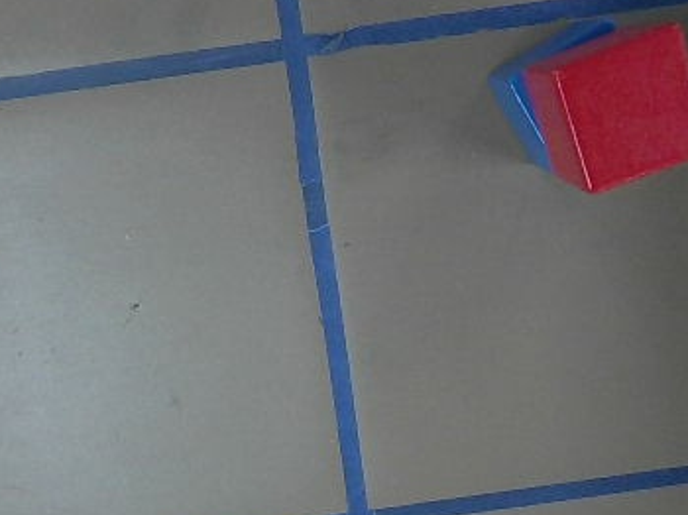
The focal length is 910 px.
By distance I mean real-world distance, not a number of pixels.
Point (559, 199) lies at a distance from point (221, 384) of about 18.8 cm.
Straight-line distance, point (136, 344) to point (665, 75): 27.0 cm.
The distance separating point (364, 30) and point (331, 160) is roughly 6.1 cm.
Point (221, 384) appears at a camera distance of 45.3 cm.
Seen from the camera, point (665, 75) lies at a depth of 33.1 cm.
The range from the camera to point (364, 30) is 41.9 cm.
